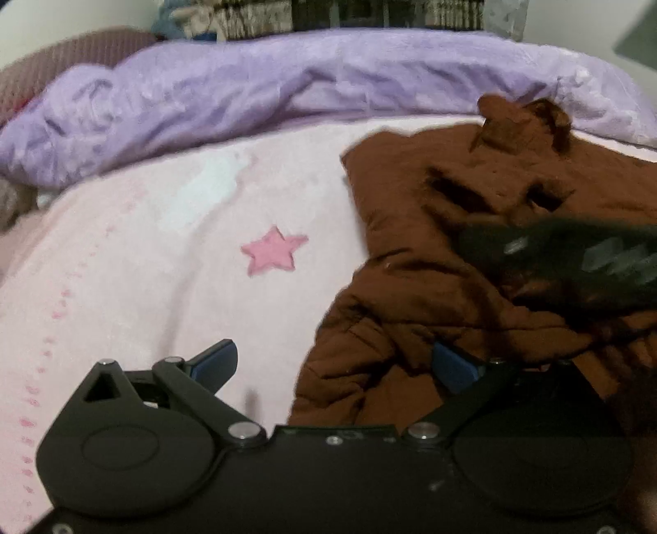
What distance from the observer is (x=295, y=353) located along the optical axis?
17.8 centimetres

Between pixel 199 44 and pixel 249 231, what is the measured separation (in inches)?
59.42

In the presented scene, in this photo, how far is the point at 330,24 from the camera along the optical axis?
8.458ft

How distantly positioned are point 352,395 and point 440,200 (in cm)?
11.7

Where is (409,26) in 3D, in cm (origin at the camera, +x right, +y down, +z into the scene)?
(67.8, -228.0, 218.8)

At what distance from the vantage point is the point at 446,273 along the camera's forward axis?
15.0cm

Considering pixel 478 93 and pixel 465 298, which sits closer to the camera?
pixel 465 298

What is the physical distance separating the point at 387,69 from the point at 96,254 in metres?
0.475

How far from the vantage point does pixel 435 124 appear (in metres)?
0.374

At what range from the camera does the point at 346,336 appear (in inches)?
5.86

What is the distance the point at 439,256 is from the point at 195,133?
39.8 cm

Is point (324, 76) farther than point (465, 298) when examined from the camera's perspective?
Yes

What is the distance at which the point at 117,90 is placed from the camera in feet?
1.730

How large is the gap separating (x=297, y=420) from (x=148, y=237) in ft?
0.808

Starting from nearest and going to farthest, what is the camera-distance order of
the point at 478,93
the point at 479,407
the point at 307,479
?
the point at 307,479
the point at 479,407
the point at 478,93

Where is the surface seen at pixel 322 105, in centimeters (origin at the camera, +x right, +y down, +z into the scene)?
(-2.1, -23.3, 39.8)

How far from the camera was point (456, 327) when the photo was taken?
0.138 meters

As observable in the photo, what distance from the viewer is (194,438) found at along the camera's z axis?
5.2 centimetres

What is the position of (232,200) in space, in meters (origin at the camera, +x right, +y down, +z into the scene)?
(-0.104, -0.067, 0.290)

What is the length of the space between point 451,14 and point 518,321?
2532 mm

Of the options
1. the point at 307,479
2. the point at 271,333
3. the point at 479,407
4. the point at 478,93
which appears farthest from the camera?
the point at 478,93

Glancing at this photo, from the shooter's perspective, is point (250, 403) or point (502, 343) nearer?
point (502, 343)

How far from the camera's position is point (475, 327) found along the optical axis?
0.136m
